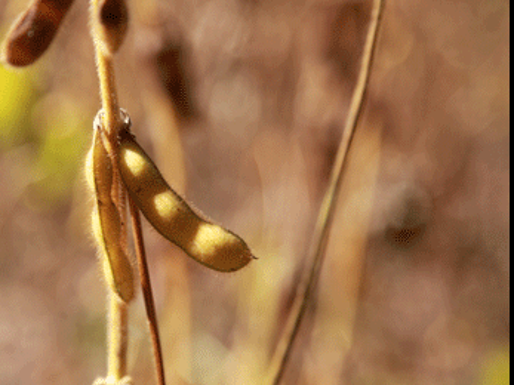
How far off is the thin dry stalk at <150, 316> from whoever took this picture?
8.0 inches
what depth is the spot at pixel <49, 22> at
7.4 inches
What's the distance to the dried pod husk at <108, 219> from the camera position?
7.5 inches
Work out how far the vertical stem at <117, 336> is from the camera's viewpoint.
8.1 inches
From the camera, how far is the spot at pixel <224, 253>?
7.3 inches
